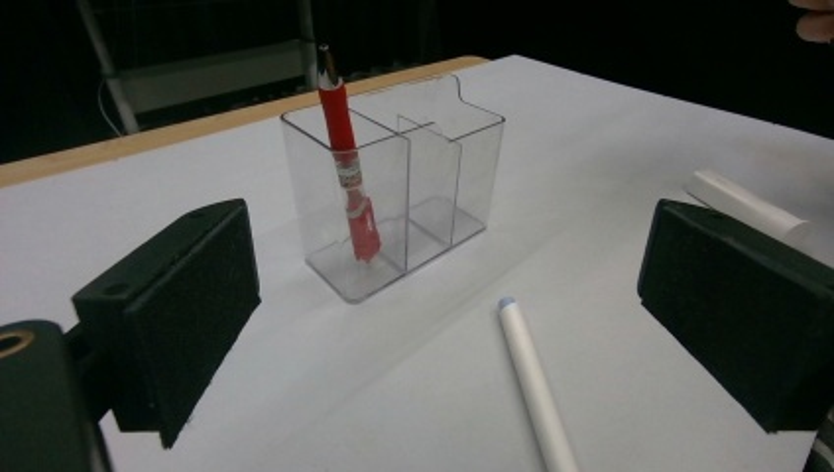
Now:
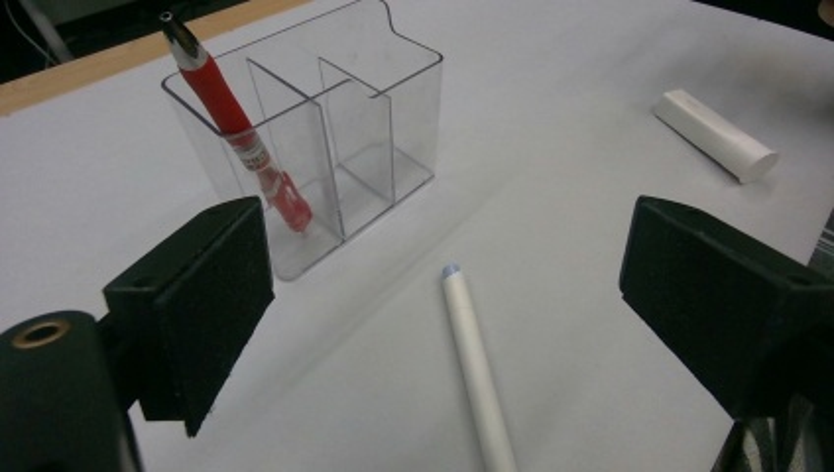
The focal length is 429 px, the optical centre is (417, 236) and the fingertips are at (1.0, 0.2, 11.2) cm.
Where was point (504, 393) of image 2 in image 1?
[564, 416]
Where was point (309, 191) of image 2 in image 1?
[381, 228]
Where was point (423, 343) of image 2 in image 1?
[481, 365]
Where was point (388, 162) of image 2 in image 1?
[450, 206]
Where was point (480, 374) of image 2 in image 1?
[540, 389]
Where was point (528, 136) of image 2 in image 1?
[570, 202]
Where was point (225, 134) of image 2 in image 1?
[334, 150]
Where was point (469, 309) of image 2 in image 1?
[526, 335]
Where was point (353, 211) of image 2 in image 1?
[413, 250]
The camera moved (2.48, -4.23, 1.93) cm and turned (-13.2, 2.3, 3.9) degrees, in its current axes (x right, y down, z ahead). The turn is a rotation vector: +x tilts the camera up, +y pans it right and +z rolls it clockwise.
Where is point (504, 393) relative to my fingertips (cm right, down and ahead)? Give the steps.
Match in image 1: (564, 416)
Lens distortion: small
Without the rotation = (564, 416) rotated by (13.2, -2.3, -3.9) degrees = (544, 298)
Parallax in y = 298 - 393 = -95 px
Pixels from centre = 298 - 236 = 62 px
Depth = (focal length · move down - pixels from centre · move ahead) / parallax = (429 · (-4.23) - 62 · 1.93) / (-95) = (-1814.67 - 119.66) / (-95) = -1934.33 / (-95) = 20.4 cm
Right of the camera = (x - centre x) · depth / focal length = (504 - 417) · 20.4 / 429 = 4.1 cm
Down from the camera = (y - centre y) · depth / focal length = (393 - 236) · 20.4 / 429 = 7.5 cm
From the fingertips = (right, down, depth) - fingertips = (4.1, 7.5, 20.4) - (1.0, 0.2, 11.2) = (3.1, 7.3, 9.2) cm
Would closing now pinch that exact spot? no
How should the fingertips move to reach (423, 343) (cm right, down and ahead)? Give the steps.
Match in image 1: (481, 365)
Lens distortion: small
Without the rotation = (481, 365) rotated by (13.2, -2.3, -3.9) degrees = (466, 258)
Parallax in y = 258 - 343 = -85 px
Pixels from centre = 258 - 236 = 22 px
Depth = (focal length · move down - pixels from centre · move ahead) / parallax = (429 · (-4.23) - 22 · 1.93) / (-85) = (-1814.67 - 42.46) / (-85) = -1857.13 / (-85) = 21.8 cm
Right of the camera = (x - centre x) · depth / focal length = (423 - 417) · 21.8 / 429 = 0.3 cm
Down from the camera = (y - centre y) · depth / focal length = (343 - 236) · 21.8 / 429 = 5.4 cm
From the fingertips = (right, down, depth) - fingertips = (0.3, 5.4, 21.8) - (1.0, 0.2, 11.2) = (-0.7, 5.2, 10.6) cm
Would closing now pinch that exact spot? no
